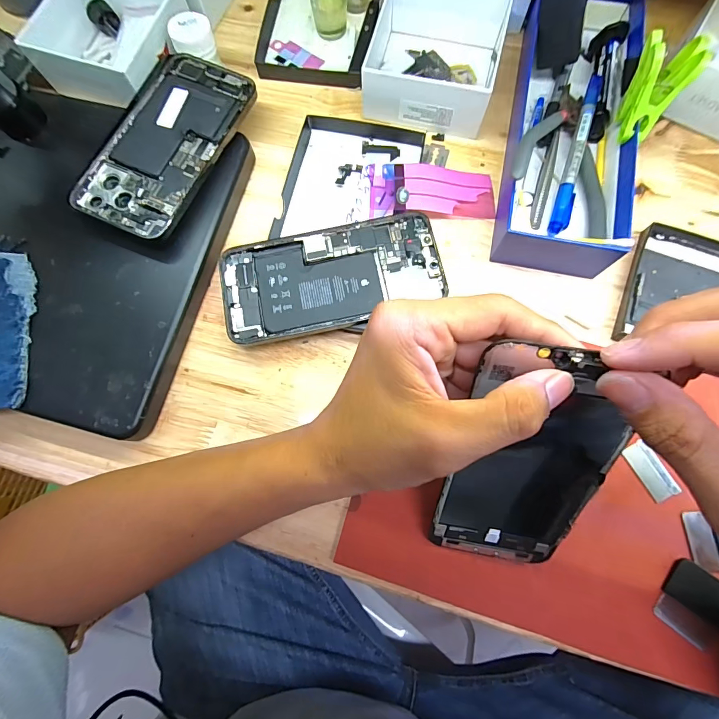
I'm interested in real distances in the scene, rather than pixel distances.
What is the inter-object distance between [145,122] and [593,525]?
1.426 feet

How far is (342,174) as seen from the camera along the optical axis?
0.32 meters

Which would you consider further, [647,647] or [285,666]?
[285,666]

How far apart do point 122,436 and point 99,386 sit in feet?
0.13

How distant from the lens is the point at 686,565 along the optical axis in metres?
0.24

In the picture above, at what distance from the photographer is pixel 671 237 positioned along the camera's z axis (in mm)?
288

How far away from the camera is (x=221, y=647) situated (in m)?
0.35

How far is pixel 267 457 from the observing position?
0.19 metres

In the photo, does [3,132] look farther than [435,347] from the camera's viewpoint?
Yes

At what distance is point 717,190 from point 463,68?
0.761 ft

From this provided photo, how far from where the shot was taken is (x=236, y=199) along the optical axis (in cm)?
31.1

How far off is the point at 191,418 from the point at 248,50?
33.8 centimetres

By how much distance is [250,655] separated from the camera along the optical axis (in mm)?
352

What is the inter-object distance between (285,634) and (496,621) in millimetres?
231

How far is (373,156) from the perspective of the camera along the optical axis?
31.8cm

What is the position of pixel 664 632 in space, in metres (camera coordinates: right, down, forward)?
(0.188, 0.168, 0.230)

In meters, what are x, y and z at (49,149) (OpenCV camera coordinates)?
(-0.260, -0.176, 0.314)

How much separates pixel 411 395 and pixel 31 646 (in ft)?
0.78

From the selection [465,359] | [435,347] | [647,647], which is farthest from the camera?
[647,647]

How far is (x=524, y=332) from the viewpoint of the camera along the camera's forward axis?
6.10 inches

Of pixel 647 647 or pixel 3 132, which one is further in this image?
pixel 3 132

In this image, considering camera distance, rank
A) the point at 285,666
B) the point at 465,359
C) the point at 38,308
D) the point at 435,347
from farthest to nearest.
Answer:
the point at 285,666 > the point at 38,308 > the point at 465,359 > the point at 435,347

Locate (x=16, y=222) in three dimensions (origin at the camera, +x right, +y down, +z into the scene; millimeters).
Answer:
(-266, -106, 291)
